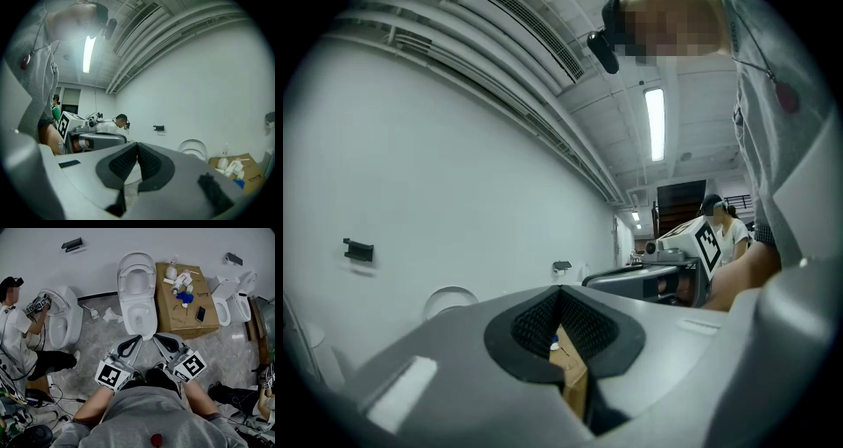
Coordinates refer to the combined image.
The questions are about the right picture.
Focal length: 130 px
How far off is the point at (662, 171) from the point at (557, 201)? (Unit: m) The distance is about 2.33 m.
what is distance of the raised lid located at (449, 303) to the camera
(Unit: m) Somewhere near 0.48 m.
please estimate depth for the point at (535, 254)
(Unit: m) 1.29 m or so.
